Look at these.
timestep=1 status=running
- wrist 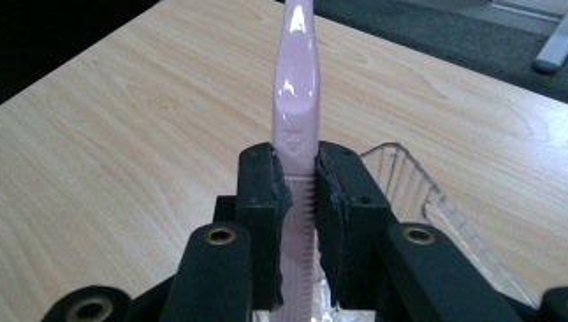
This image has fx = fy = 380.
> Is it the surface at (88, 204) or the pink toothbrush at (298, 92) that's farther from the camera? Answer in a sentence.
The surface at (88, 204) sits farther back.
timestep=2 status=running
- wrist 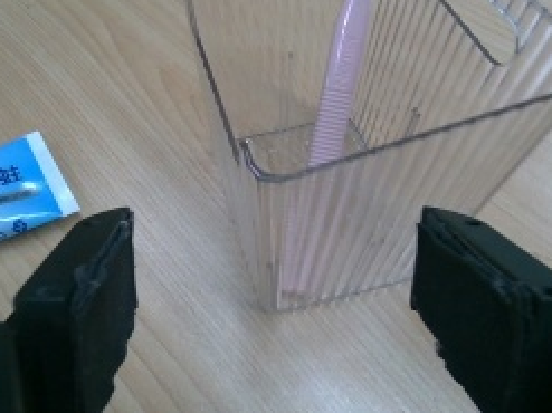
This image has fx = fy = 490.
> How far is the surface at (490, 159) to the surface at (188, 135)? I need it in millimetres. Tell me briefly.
~165 mm
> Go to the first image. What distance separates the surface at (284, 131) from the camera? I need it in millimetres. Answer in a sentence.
That's 95 mm.
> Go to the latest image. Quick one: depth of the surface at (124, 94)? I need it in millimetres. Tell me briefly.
Somewhere near 279 mm.
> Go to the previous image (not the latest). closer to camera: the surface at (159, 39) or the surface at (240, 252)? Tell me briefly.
The surface at (240, 252), it seems.
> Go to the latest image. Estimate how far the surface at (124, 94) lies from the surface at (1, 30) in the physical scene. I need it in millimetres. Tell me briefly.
About 114 mm apart.
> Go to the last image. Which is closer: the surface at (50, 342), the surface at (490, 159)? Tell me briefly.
The surface at (50, 342), by the look of it.
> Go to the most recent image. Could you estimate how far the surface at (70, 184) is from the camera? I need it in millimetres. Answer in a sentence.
It's roughly 244 mm from the lens.
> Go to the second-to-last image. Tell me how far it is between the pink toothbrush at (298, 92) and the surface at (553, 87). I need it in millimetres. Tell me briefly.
About 1328 mm, straight-line.
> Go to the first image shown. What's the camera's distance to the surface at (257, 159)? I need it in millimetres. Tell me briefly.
Close to 93 mm.
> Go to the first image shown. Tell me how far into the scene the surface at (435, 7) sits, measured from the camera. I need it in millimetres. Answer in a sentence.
The depth is 1431 mm.
